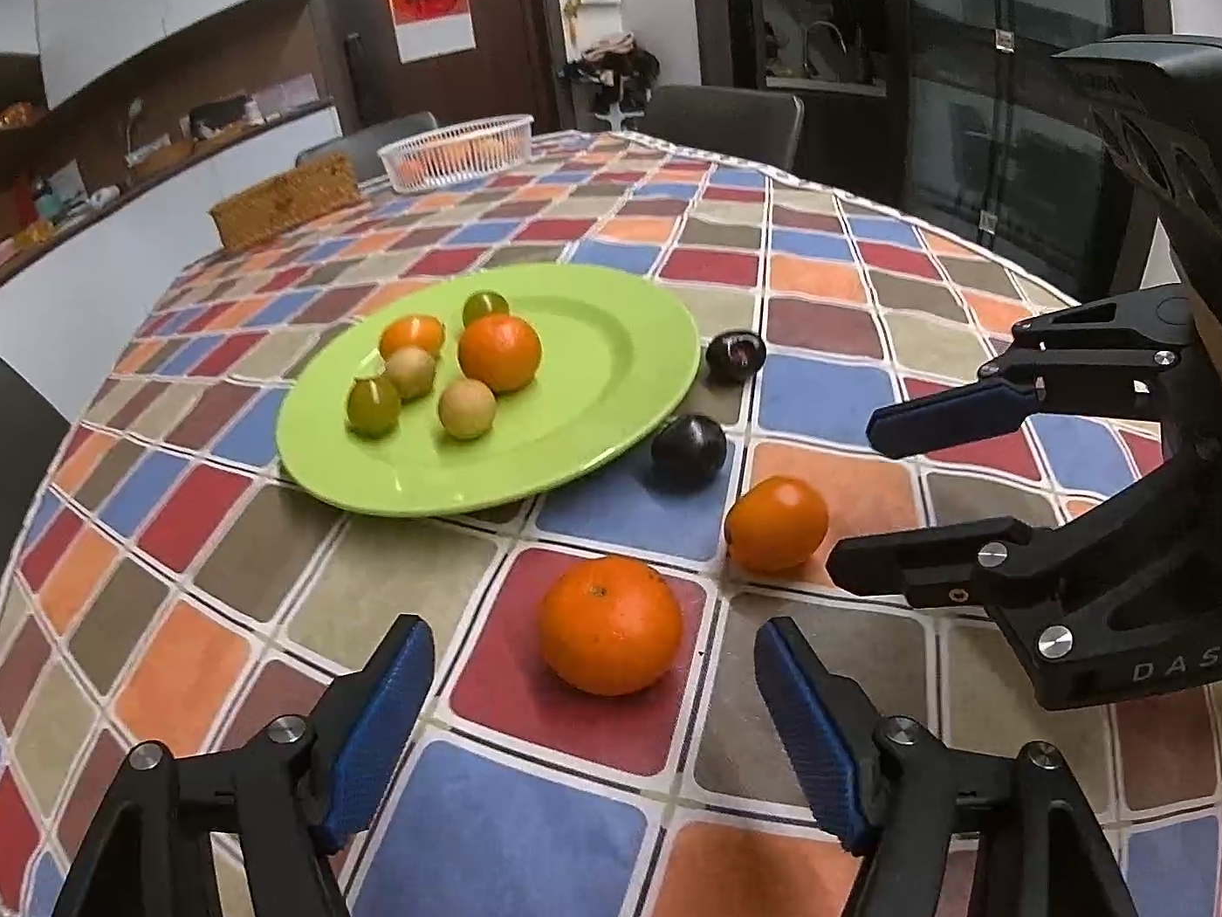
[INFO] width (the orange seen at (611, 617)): 37 mm
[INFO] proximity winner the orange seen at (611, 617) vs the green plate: the orange
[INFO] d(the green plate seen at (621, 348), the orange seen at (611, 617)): 167 mm
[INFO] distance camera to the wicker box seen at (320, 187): 684 mm
